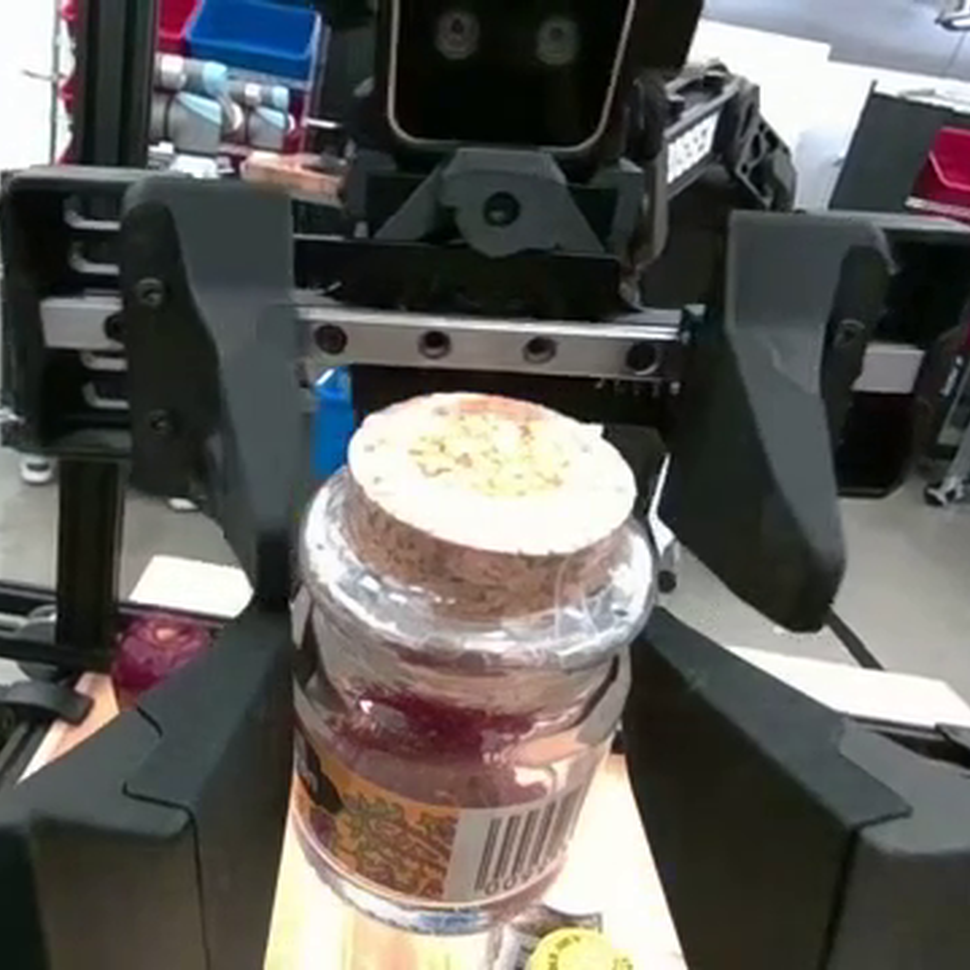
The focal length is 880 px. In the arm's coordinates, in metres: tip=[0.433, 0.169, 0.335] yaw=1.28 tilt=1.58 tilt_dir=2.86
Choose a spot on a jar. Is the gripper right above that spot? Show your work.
Jar: at (472, 607)
Where the gripper would land: (462, 638)
Gap right in the image ~ -0.003 m
Gap up in the image ~ -0.019 m, ignoring height (the point only appears above the landing spot because of the viewpoint)
Image right, in the arm's axes = (cos(yaw), sin(yaw)) = (cos(1.28), sin(1.28)) = (0.287, 0.958)
Image up, in the arm's axes = (-sin(yaw), cos(yaw)) = (-0.958, 0.287)
Move = gap right * image right + gap up * image up = -0.003 * (0.287, 0.958) + (-0.019) * (-0.958, 0.287) = (0.017, -0.008) m
New position = tip + move = (0.433, 0.169) + (0.017, -0.008) = (0.450, 0.161) m
Distance to move = sqrt(0.017**2 + (-0.008)**2) = 0.019 m
Lined up (within 0.02 m)? 0.019 < 0.02, so yes
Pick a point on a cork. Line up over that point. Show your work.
Cork: at (491, 494)
Where the gripper would land: (462, 638)
Gap right in the image ~ -0.002 m
Gap up in the image ~ -0.011 m, ignoring height (the point only appears above the landing spot because of the viewpoint)
Image right, in the arm's axes = (cos(yaw), sin(yaw)) = (cos(1.28), sin(1.28)) = (0.287, 0.958)
Image up, in the arm's axes = (-sin(yaw), cos(yaw)) = (-0.958, 0.287)
Move = gap right * image right + gap up * image up = -0.002 * (0.287, 0.958) + (-0.011) * (-0.958, 0.287) = (0.010, -0.005) m
New position = tip + move = (0.433, 0.169) + (0.010, -0.005) = (0.443, 0.164) m
Distance to move = sqrt(0.010**2 + (-0.005)**2) = 0.011 m
Lined up to begin with (within 0.02 m)? 0.011 < 0.02, so yes
